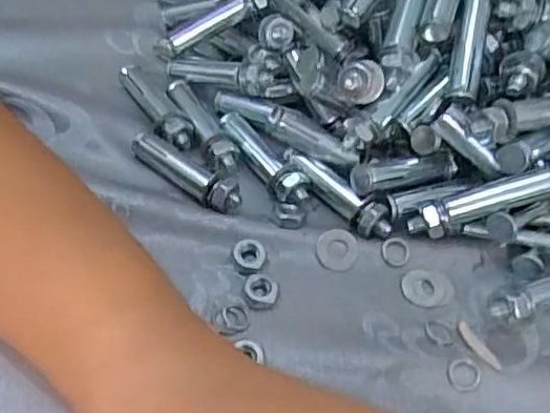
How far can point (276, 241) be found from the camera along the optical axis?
0.254 meters

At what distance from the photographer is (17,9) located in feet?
1.070

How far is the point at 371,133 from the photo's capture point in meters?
0.268

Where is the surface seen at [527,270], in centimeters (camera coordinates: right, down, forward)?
(9.7, 2.6, 26.3)

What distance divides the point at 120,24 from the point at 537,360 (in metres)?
0.244

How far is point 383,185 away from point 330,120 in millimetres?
42

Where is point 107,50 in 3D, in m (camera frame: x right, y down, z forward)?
(-0.086, -0.078, 0.314)

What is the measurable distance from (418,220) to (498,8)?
0.291 feet

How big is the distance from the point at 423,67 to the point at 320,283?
0.329ft

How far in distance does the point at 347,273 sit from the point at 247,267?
40 mm

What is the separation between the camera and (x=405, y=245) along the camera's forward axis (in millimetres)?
260

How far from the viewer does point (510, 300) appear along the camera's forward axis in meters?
0.241

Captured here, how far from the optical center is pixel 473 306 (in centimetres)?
25.0

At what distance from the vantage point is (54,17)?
320 millimetres

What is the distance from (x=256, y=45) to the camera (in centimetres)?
29.5

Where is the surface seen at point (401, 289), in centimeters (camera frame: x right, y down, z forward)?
(4.8, 3.3, 25.2)

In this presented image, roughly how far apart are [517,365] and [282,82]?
0.155 meters

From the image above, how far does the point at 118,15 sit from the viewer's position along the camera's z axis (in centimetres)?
32.7
